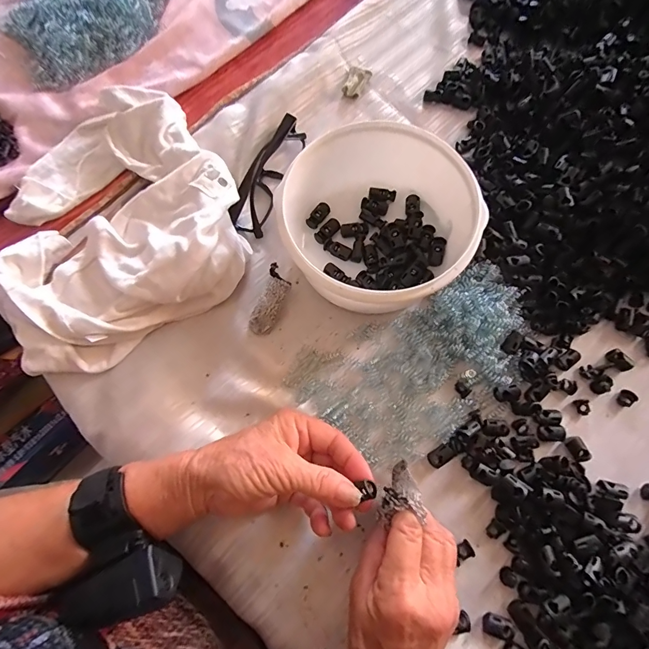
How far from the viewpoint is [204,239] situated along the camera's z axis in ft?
1.049

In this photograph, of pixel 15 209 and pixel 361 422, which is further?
pixel 15 209

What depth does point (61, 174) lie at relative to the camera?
1.368 ft

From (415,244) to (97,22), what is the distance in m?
0.469

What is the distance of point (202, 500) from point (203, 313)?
167 mm

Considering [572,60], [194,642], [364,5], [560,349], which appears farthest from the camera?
[364,5]

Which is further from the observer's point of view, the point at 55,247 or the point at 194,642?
the point at 55,247

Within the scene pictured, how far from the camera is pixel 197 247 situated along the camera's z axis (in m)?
0.313

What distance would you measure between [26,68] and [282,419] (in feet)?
1.779

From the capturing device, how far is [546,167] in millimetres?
360

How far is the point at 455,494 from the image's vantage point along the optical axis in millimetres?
314

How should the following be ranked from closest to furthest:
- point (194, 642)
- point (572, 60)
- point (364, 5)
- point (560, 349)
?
point (194, 642), point (560, 349), point (572, 60), point (364, 5)

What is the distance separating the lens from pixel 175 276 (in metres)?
0.317

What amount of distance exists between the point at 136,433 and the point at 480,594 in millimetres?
303

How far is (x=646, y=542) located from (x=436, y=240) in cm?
29.6

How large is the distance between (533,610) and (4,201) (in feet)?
2.039

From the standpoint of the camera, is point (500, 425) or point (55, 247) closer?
point (500, 425)

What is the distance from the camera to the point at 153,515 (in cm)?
25.9

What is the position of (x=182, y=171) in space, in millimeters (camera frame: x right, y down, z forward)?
(-132, -142, 353)

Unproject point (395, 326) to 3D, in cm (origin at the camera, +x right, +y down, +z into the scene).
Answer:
(6.5, 0.2, 35.0)

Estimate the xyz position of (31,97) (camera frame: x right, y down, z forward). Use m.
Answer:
(-0.350, -0.271, 0.455)

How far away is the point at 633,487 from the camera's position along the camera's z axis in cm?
31.2

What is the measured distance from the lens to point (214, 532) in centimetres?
29.8
